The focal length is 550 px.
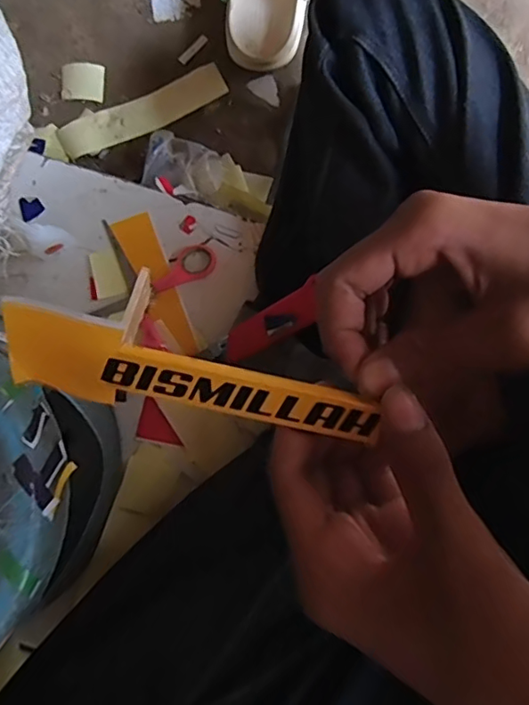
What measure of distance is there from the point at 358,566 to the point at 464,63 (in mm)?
346

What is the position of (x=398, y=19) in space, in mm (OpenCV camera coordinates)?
(102, -253, 379)

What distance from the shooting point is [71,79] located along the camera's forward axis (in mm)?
600

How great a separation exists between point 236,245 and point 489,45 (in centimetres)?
26.5

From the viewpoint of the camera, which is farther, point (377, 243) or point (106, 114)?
point (106, 114)

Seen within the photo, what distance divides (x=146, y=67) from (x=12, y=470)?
489 millimetres

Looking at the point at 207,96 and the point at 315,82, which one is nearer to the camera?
the point at 315,82

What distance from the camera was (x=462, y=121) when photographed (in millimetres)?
377

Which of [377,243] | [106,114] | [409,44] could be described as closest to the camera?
[377,243]

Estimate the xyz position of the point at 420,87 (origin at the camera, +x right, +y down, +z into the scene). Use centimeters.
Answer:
(11.8, -20.0, 38.5)

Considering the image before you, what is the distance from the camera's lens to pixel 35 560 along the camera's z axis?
1.121 ft

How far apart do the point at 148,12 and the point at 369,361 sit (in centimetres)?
60.0

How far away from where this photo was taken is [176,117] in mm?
609

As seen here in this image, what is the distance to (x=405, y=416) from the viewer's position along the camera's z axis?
21.8cm

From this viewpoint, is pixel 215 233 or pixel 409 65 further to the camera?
pixel 215 233

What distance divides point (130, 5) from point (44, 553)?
598 mm

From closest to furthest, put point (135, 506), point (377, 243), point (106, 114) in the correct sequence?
point (377, 243) → point (135, 506) → point (106, 114)

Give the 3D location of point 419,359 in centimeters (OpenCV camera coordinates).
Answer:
(6.0, 0.1, 21.5)

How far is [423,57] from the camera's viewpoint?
1.244 feet

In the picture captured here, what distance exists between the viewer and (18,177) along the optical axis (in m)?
0.492

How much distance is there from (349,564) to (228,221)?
0.350 meters

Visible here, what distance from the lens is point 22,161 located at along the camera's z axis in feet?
1.597

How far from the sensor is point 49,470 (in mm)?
349
